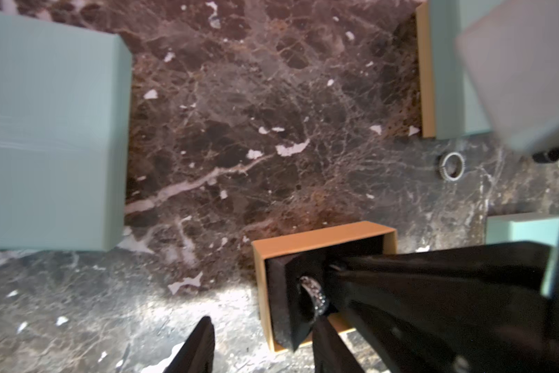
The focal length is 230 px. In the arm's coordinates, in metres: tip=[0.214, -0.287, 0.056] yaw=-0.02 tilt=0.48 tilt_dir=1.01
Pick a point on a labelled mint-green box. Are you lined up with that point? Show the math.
Labelled mint-green box: pixel (39, 77)
Going straight down, the gripper lands at: (242, 282)
Gap right in the image ≈ -0.079 m
Gap up in the image ≈ 0.090 m
Image right, in the arm's axes = (cos(yaw), sin(yaw)) = (cos(-0.02), sin(-0.02)) = (1.000, -0.020)
Image up, in the arm's axes = (-sin(yaw), cos(yaw)) = (0.020, 1.000)
Move = gap right × image right + gap up × image up = -0.079 × (1.000, -0.020) + 0.090 × (0.020, 1.000) = (-0.077, 0.092) m
Target = tip + move = (0.214, -0.287) + (-0.077, 0.092) = (0.137, -0.195) m
Distance to move = √((-0.077)² + 0.092²) = 0.120 m
Lined up (within 0.02 m)? 0.120 ≥ 0.02, so no
